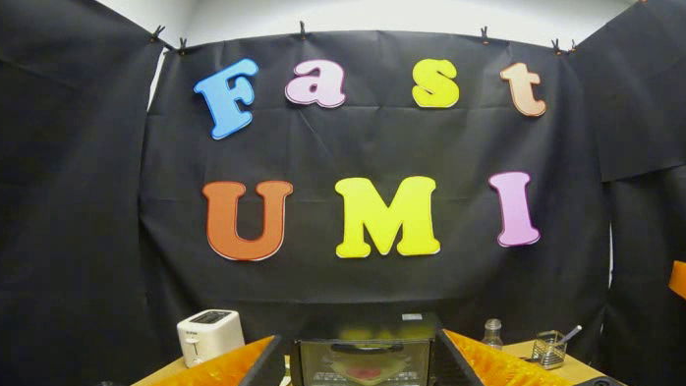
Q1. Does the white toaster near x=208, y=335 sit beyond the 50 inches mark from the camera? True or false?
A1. False.

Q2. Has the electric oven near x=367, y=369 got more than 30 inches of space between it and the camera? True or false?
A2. False.

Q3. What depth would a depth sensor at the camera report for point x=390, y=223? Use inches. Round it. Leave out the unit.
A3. 39

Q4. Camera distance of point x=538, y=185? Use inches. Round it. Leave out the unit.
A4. 38

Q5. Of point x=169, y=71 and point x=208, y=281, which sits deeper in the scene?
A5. point x=169, y=71

